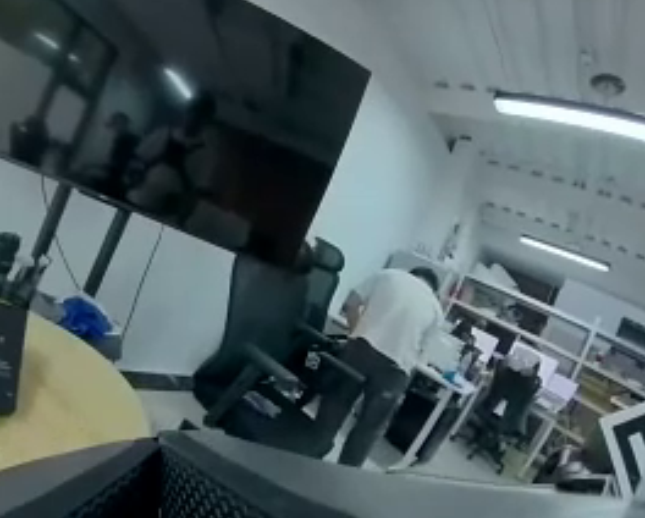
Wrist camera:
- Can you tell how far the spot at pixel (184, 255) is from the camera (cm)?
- 168.7 centimetres
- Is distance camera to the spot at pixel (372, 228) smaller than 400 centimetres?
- yes
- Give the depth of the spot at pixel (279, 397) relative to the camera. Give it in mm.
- 1593 millimetres
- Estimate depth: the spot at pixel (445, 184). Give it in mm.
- 4069 millimetres
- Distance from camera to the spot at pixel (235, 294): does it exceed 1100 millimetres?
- yes
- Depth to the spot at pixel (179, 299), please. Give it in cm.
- 176.7 centimetres
